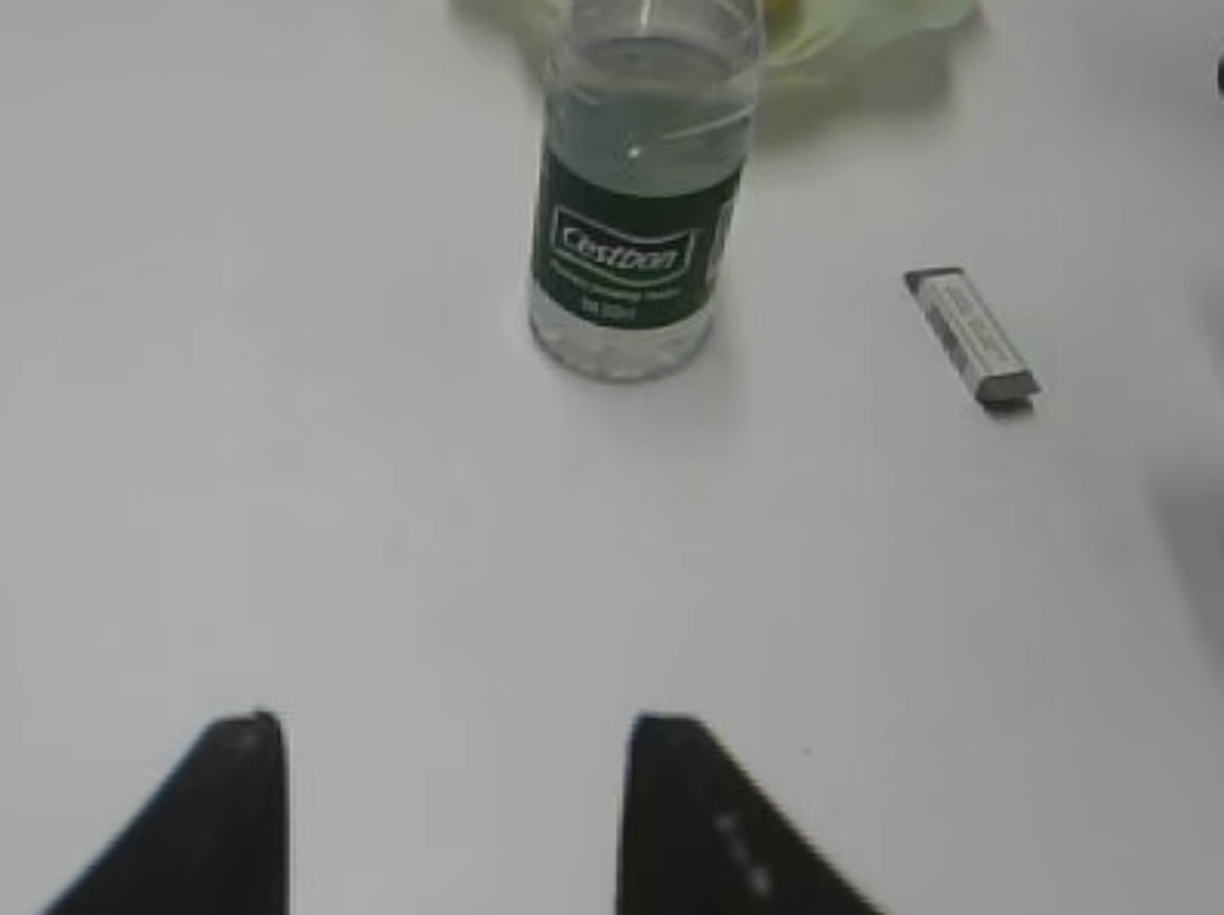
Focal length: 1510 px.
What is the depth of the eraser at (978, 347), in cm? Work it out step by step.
True size ≈ 5.8 cm
Opposite edges: (925, 268), (1021, 411)
Apparent size = √((1021 - 925)² + (411 - 268)²) = 172 px
Depth = focal length × true size / apparent size = 1510 × 5.8 / 172 = 50.9 cm
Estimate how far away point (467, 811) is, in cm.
37.7
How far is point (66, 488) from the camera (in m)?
0.442
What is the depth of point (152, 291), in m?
0.496
